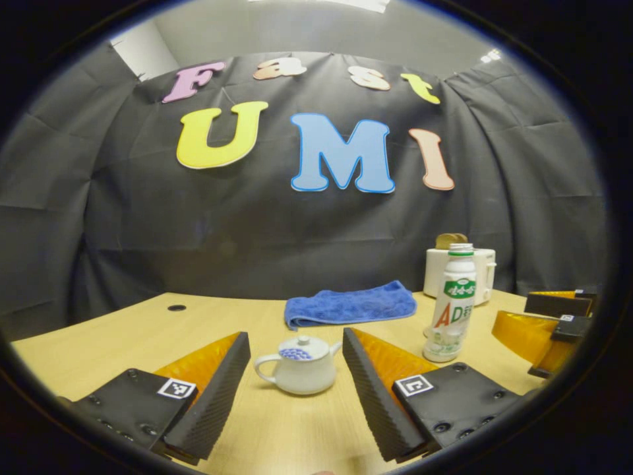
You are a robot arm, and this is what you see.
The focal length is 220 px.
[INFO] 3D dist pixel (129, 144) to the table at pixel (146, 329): 82.8 cm
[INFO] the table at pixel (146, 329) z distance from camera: 31.4 cm
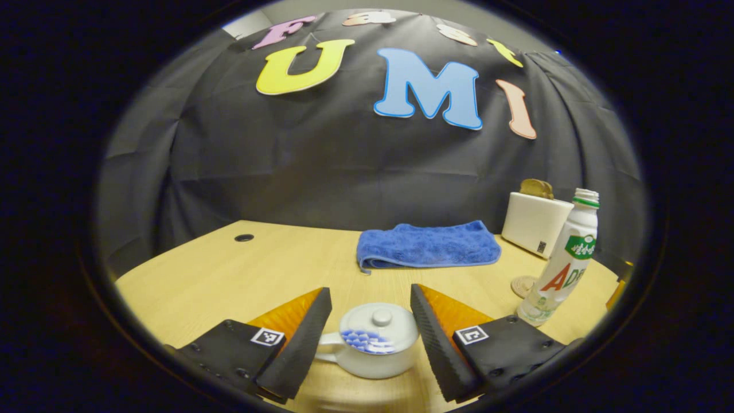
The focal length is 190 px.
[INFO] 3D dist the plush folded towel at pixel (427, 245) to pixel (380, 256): 11.4 cm
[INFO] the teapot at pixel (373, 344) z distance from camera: 8.7 cm
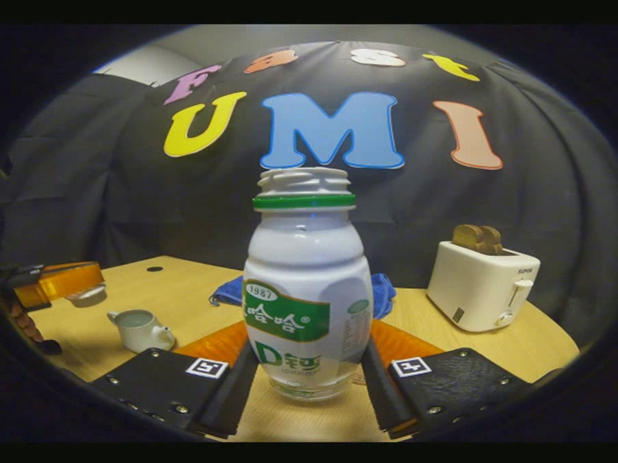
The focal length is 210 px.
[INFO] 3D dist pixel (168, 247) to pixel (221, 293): 43.7 cm
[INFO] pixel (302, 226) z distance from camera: 7.8 cm
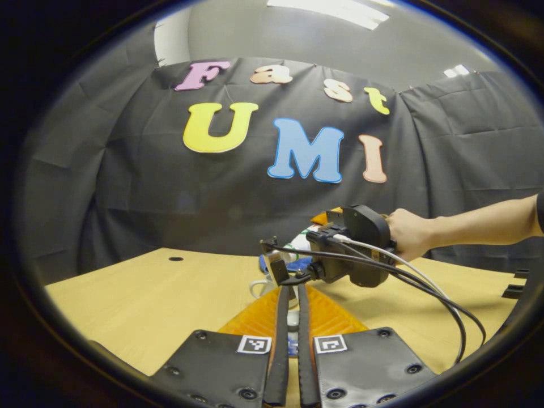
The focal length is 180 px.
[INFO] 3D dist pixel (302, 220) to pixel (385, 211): 46.4 cm
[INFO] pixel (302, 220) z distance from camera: 78.0 cm
